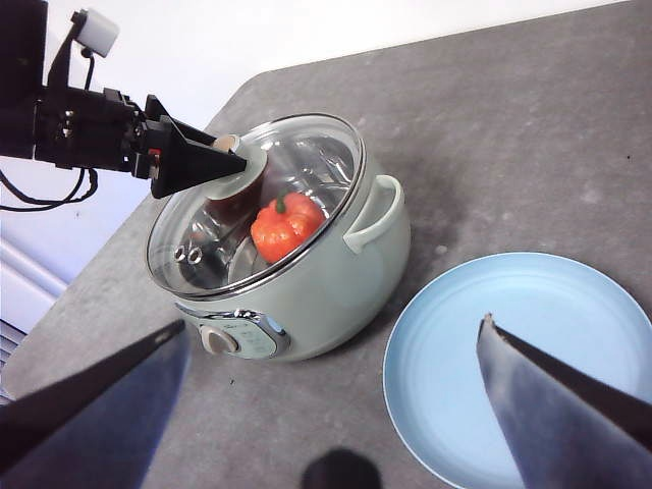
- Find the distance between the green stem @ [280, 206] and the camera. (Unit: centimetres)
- 46.8 cm
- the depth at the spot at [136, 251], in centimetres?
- 77.2 cm
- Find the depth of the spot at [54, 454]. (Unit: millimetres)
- 72 mm
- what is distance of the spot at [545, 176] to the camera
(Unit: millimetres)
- 472 mm
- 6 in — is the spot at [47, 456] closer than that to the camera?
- yes
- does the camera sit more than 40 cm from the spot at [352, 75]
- yes
